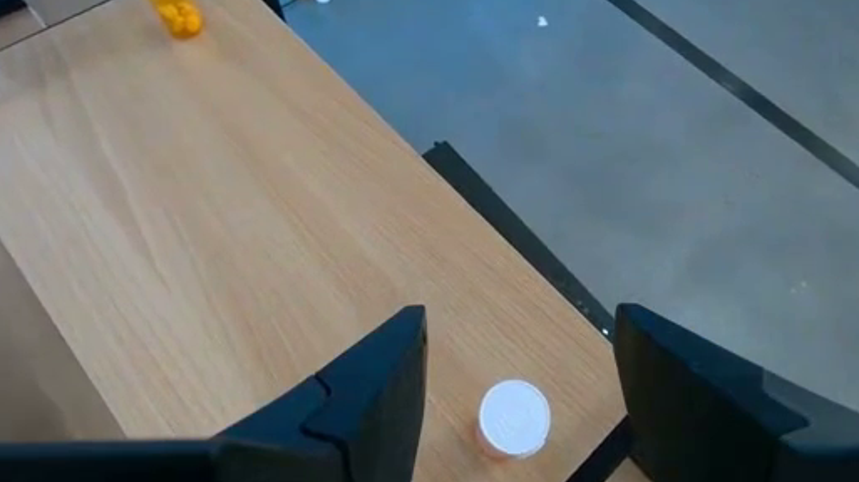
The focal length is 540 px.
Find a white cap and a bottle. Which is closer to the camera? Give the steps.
White cap: pixel (513, 414), depth: about 19.7 cm
Bottle: pixel (183, 15), depth: about 32.2 cm
Depths: 19.7 < 32.2
Answer: white cap
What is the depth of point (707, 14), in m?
1.799
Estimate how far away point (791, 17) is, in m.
1.815
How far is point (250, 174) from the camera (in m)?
0.296
